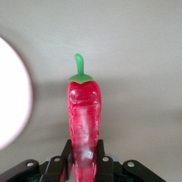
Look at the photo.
<question>Using depth, how far is the spot at pixel column 98, row 152 from the spot at pixel column 19, row 158?</question>
<answer>18.5 cm</answer>
<question>Is the spot at pixel column 143, row 79 at a shallower depth than the spot at pixel column 98, row 152? Answer yes or no.</question>
<answer>no</answer>
<question>is the camera less than 4.7 cm away from the spot at pixel column 54, row 169
Answer yes or no.</question>
<answer>no</answer>
<question>How far does the spot at pixel column 113, row 115 lie from the point of view of this shot?</question>
<answer>25.7 cm</answer>
<question>Measure how far the spot at pixel column 113, row 115 and the spot at pixel column 20, row 93 are from each other.</question>
<answer>15.5 cm</answer>
<question>What's the straight distance from the spot at pixel column 143, row 79 over to the spot at pixel column 54, row 169?</question>
<answer>20.5 cm</answer>
<question>how far away is the spot at pixel column 41, row 37 from the camera in this shot</question>
<answer>22.6 cm</answer>
<question>What is the depth value of the spot at pixel column 20, row 93?</question>
<answer>22.3 cm</answer>
